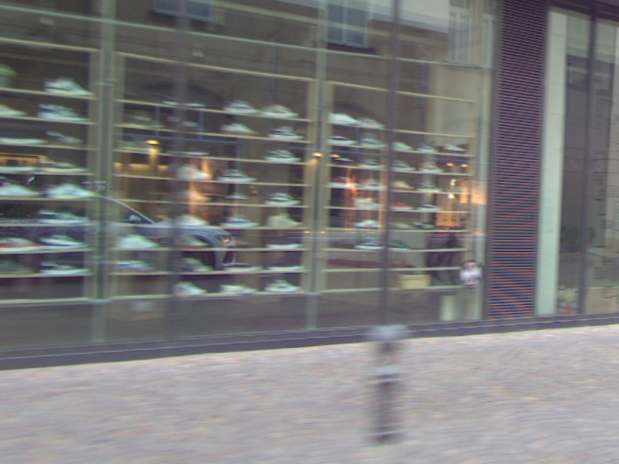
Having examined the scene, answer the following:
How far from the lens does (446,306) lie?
7727mm

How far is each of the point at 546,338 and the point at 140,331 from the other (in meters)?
4.02

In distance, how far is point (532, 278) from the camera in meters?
7.75

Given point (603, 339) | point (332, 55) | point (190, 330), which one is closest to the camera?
point (190, 330)

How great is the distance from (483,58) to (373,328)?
3.11 metres

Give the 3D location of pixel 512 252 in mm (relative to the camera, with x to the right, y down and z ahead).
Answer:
(2304, 236, 7652)

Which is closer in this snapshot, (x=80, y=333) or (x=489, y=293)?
(x=80, y=333)

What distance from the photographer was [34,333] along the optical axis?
6048mm

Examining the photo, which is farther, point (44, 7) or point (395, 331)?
point (395, 331)

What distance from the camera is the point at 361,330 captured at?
692cm

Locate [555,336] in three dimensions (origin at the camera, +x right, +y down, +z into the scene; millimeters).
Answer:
(2646, 1098, 7203)

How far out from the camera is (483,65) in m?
7.48

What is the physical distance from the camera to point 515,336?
729 centimetres

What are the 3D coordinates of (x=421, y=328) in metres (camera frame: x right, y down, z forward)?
(1.18, 0.98, 7.26)

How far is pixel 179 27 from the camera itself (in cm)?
625

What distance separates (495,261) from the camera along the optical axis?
24.8ft

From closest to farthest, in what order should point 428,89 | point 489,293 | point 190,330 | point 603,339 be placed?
point 190,330 < point 603,339 < point 489,293 < point 428,89

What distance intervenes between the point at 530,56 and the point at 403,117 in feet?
23.9

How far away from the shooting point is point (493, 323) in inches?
298

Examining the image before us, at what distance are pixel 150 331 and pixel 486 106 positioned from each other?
160 inches

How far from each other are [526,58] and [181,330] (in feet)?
15.2

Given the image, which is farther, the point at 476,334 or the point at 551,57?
the point at 551,57

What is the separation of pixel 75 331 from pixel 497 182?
4.34m
